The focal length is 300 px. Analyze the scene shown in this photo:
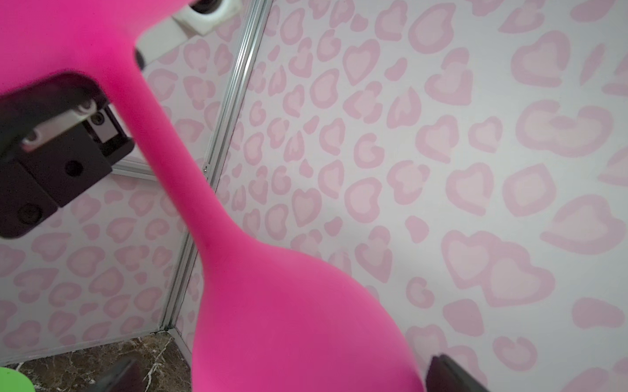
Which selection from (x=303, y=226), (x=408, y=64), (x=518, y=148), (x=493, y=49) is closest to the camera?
(x=518, y=148)

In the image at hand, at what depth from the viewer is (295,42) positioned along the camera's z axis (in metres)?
0.64

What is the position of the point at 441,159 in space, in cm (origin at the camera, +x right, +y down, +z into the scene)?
(18.0, -4.8, 44.9)

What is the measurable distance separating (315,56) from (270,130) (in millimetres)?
170

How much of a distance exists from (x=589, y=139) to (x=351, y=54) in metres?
0.36

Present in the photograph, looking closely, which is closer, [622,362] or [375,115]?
[622,362]

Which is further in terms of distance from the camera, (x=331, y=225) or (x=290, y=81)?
(x=290, y=81)

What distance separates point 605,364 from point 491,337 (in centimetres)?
9.6

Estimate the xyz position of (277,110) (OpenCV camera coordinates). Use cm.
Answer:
(-8.3, -17.5, 65.2)

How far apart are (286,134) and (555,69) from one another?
1.383 ft

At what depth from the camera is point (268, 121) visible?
26.15 inches

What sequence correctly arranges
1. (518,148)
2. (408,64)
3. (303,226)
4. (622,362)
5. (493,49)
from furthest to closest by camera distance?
(303,226)
(408,64)
(493,49)
(518,148)
(622,362)

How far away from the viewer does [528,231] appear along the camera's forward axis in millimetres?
381

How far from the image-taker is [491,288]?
15.44 inches

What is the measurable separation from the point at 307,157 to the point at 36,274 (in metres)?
0.59

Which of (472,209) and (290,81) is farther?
(290,81)

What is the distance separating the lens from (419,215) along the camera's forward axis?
1.491ft

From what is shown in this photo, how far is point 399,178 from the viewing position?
18.90 inches

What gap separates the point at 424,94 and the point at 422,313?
30.3cm

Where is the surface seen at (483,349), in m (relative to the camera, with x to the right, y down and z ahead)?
(0.207, 0.179, 0.386)

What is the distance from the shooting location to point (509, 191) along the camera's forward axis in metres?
0.40

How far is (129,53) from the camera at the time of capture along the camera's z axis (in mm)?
55

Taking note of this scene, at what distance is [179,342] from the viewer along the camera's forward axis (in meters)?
0.74
